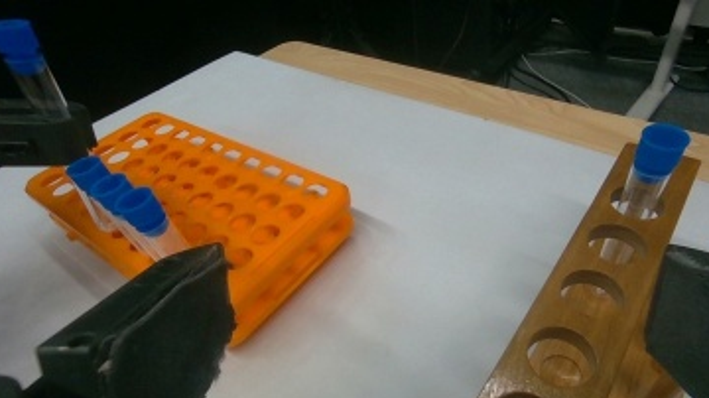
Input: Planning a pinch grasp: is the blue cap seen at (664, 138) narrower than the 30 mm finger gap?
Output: yes
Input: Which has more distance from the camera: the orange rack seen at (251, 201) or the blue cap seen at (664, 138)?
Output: the orange rack
